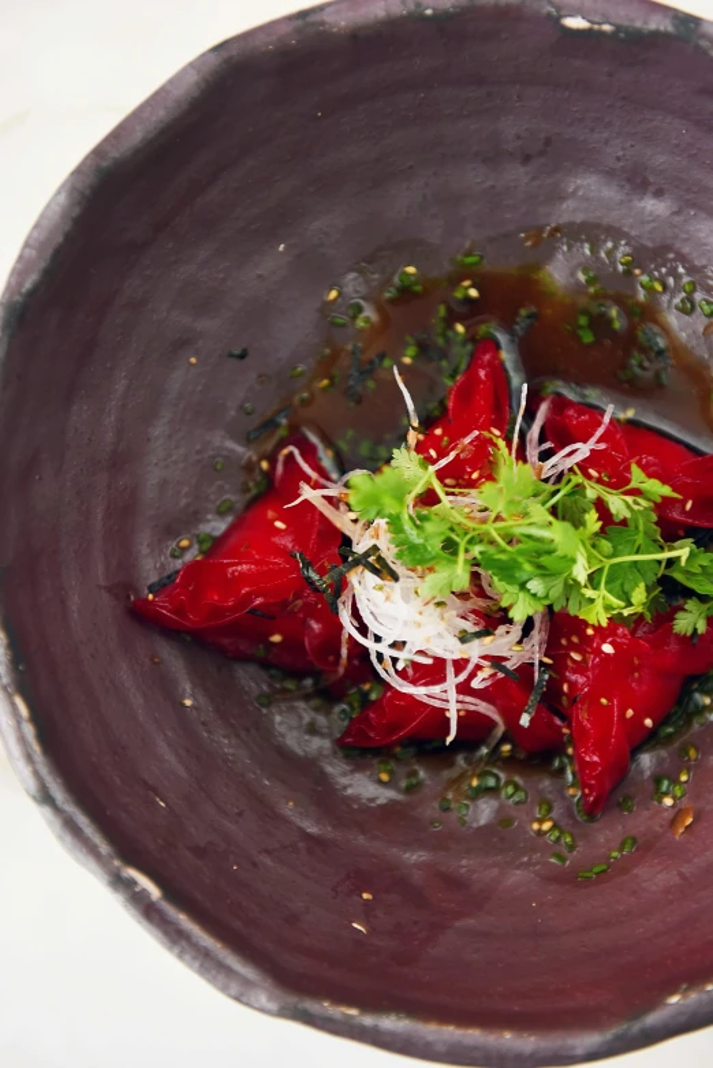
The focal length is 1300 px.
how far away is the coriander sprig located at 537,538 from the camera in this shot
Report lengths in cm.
26.0 centimetres

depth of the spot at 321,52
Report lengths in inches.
10.3 inches

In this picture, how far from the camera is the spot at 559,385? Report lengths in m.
0.302 metres

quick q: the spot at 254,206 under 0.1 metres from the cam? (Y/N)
N

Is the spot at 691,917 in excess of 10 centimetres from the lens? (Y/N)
Y

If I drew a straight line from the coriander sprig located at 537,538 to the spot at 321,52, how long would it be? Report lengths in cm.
10.7 centimetres

